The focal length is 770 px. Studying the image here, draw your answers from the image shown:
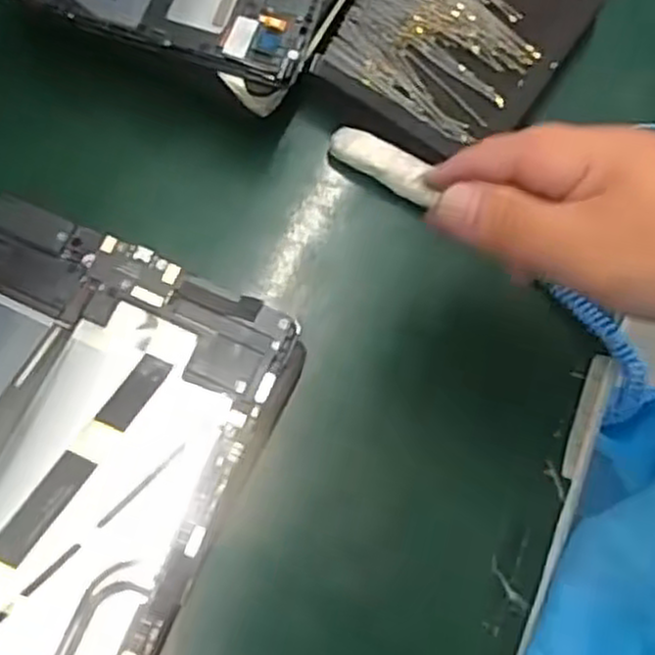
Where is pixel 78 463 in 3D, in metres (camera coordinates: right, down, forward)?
(-0.098, 0.052, 0.299)

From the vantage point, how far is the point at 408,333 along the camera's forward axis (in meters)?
0.36

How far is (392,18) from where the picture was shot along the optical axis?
0.39m

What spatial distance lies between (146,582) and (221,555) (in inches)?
1.24

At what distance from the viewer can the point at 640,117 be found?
1.347 feet

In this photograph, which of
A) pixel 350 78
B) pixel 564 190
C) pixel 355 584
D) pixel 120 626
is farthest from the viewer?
pixel 350 78

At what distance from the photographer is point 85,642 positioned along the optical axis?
0.28 meters

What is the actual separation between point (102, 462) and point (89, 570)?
0.128ft

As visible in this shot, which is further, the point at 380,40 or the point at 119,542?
the point at 380,40

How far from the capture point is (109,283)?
12.72 inches

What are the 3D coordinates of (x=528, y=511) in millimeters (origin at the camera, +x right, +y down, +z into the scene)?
(81, 74, 337)

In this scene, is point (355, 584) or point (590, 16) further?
point (590, 16)

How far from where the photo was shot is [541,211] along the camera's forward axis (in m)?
0.26

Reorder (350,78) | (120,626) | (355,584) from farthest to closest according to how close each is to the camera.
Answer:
1. (350,78)
2. (355,584)
3. (120,626)

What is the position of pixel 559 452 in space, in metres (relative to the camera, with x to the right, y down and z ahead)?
(0.097, 0.052, 0.349)

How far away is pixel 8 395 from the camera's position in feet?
0.99

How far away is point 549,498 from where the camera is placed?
1.115ft

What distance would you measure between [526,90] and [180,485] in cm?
25.5

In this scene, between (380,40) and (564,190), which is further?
(380,40)

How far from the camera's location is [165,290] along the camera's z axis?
1.071 feet

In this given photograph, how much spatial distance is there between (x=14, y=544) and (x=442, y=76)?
11.43 inches

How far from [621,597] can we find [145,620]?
0.564 feet

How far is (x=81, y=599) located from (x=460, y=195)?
19.9 centimetres
